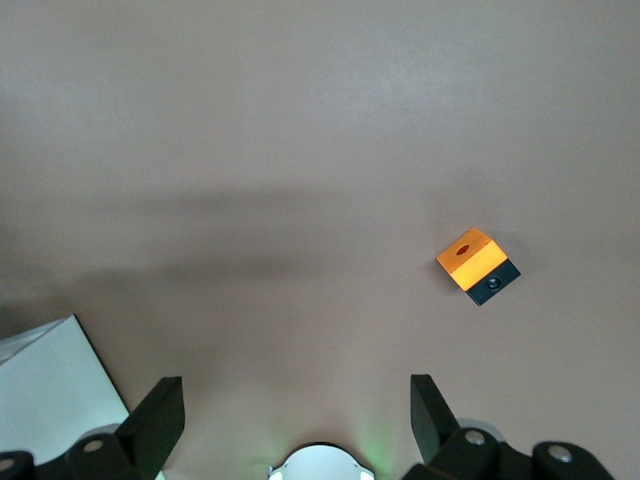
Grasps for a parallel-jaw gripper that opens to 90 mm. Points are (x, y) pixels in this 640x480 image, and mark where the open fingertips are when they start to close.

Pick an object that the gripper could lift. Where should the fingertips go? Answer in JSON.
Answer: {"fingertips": [[452, 287], [504, 246]]}

